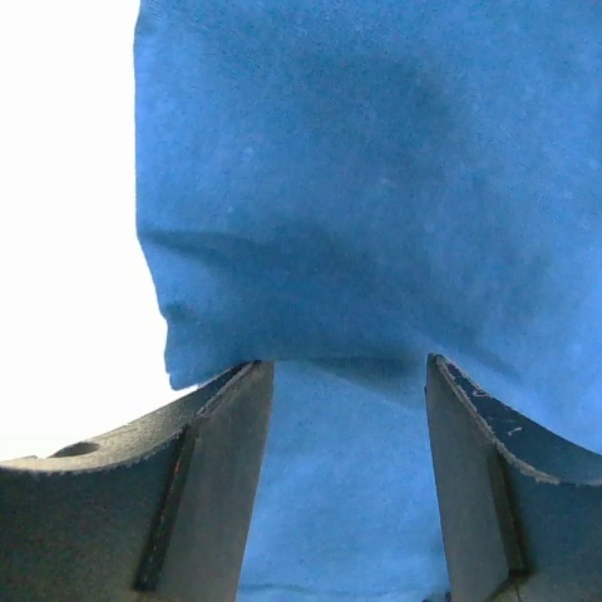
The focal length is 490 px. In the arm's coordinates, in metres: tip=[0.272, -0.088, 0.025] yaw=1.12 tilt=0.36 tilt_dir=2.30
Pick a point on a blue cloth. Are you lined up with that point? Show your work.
Blue cloth: pixel (379, 182)
Spot straight below the gripper: (344, 338)
Error right in the picture ≈ 0.010 m
Error up in the picture ≈ 0.050 m
Picture right, in the arm's axes = (cos(yaw), sin(yaw)) = (cos(1.12), sin(1.12)) = (0.436, 0.900)
Picture up, in the arm's axes = (-sin(yaw), cos(yaw)) = (-0.900, 0.436)
Move = error right × picture right + error up × picture up = 0.010 × (0.436, 0.900) + 0.050 × (-0.900, 0.436) = (-0.041, 0.031) m
New position = tip + move = (0.272, -0.088) + (-0.041, 0.031) = (0.231, -0.057) m
Distance to move = √((-0.041)² + 0.031²) = 0.051 m
Lined up (within 0.02 m)? 0.051 ≥ 0.02, so no
